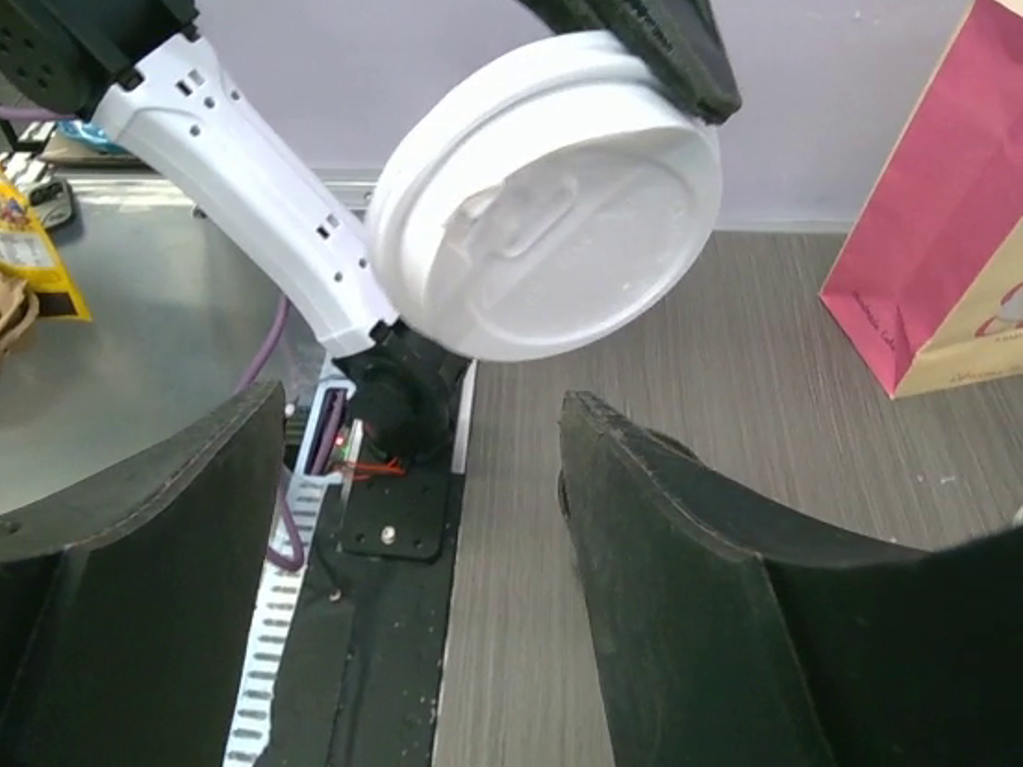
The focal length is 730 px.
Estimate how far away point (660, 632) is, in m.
0.086
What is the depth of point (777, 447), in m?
0.522
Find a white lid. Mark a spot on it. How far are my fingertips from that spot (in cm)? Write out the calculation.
Where the fingertips would meet: pixel (419, 409), depth ≈ 14.9 cm
White lid: pixel (547, 202), depth ≈ 15.6 cm
Forward = object depth - fingertip depth = 15.6 - 14.9 = 0.7 cm
Right of the fingertips ≈ 2.7 cm
Down from the fingertips ≈ -4.3 cm
Total distance = √(forward² + right² + down²) = √(0.7² + 2.7² + (-4.3)²) = 5.1 cm
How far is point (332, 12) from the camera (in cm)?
63.1
